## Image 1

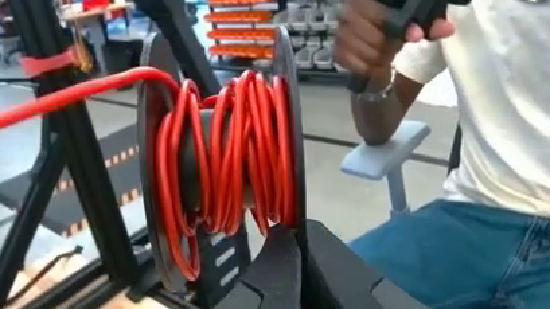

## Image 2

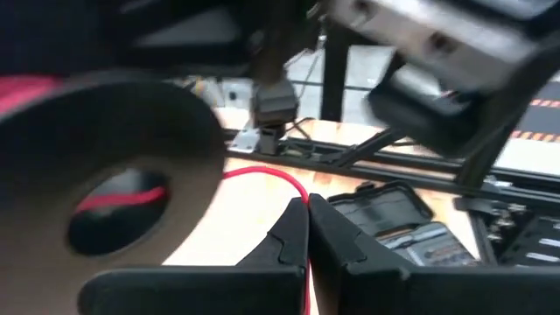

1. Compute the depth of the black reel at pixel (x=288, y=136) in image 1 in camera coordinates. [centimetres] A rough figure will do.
Its depth is about 11 cm.
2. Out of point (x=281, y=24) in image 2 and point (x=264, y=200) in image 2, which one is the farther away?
Point (x=264, y=200) in image 2 is deeper.
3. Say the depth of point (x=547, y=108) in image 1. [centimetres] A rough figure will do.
That's 68 cm.
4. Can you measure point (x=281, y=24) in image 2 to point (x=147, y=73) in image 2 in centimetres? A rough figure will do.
Close to 3 cm.
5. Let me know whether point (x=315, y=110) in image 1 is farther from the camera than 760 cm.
Nope
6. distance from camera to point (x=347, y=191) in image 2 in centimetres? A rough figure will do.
That's 53 cm.
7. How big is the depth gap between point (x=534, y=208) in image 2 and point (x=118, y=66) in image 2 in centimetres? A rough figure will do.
The gap is 42 cm.
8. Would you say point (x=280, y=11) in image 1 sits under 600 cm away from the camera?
Yep
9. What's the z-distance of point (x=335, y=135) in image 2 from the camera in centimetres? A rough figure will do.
Somewhere near 66 cm.
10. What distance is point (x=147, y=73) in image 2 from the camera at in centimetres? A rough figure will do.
7 cm from the camera.
